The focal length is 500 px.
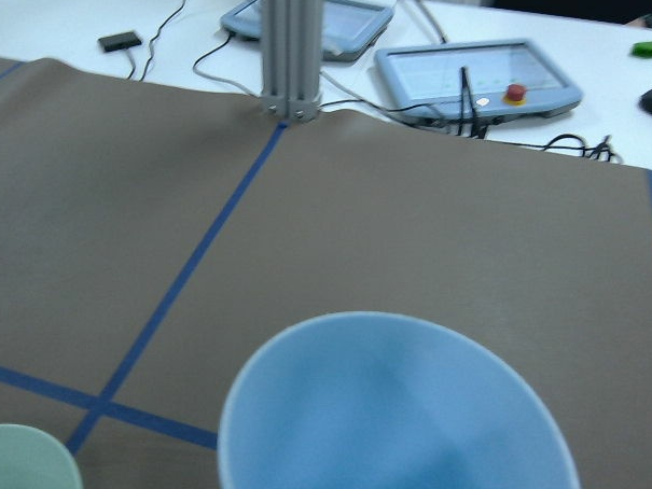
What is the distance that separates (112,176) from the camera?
0.504 metres

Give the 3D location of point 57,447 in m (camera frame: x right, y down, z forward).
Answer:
(-0.146, 0.110, 0.269)

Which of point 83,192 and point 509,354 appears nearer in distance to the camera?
point 509,354

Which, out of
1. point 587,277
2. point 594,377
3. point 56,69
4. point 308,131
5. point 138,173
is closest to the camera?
point 594,377

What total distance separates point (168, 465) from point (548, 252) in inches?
13.74

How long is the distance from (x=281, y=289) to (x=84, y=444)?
0.174 meters

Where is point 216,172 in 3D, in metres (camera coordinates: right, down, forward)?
(-0.114, -0.074, 0.511)

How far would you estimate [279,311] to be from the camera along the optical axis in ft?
1.285

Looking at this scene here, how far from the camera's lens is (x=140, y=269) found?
417 mm

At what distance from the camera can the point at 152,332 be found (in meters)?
0.374

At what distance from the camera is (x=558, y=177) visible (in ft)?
1.701

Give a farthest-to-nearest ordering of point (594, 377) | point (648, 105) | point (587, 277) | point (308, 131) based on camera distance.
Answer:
point (648, 105) > point (308, 131) > point (587, 277) > point (594, 377)

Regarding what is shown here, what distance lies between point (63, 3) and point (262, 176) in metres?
0.922

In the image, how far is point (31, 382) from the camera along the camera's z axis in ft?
1.123

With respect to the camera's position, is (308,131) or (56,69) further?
(56,69)

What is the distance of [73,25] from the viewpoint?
3.348 feet

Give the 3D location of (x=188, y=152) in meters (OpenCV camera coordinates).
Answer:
(-0.149, -0.100, 0.534)

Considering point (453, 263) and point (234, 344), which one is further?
point (453, 263)

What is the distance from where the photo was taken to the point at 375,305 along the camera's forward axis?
39.8cm

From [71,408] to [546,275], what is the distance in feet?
1.243

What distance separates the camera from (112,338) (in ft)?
1.210

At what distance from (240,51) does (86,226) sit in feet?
1.987

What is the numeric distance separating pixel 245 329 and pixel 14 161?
0.338 metres
